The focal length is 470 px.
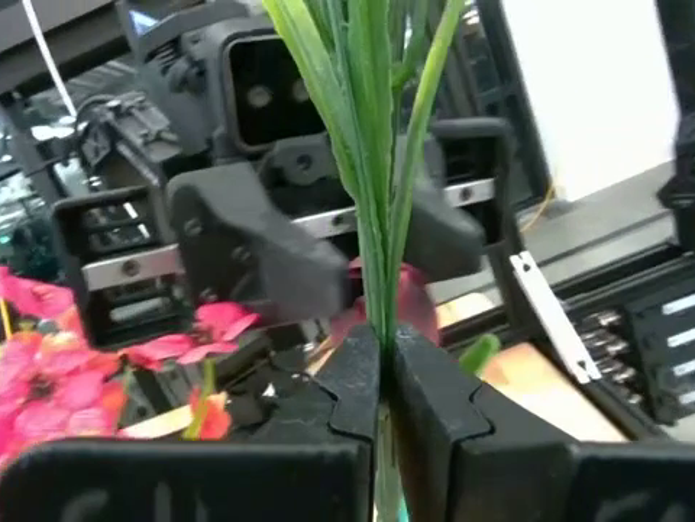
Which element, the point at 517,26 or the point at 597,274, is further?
the point at 517,26

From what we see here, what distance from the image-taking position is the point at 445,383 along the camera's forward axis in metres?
0.07

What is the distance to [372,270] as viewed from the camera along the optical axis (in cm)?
10.3

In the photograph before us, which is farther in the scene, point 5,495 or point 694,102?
point 694,102

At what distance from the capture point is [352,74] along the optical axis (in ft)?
0.31

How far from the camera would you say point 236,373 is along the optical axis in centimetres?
56.1

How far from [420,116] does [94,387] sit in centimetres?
14.0

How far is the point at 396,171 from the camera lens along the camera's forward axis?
4.20 inches

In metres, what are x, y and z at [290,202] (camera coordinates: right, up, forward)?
(-0.022, 0.023, 0.182)

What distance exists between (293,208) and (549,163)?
341.2cm

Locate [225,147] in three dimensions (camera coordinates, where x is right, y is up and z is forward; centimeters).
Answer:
(-5.1, 4.7, 19.3)

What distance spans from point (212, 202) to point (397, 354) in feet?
0.28

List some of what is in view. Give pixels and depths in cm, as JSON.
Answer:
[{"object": "bundled green stems", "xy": [374, 313], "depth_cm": 10.3}]

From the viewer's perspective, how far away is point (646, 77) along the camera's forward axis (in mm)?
3049

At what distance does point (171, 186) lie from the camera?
0.490 ft

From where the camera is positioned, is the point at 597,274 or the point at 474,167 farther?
the point at 597,274

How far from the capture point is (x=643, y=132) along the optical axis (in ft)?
10.34

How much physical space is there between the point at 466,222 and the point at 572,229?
3.01m
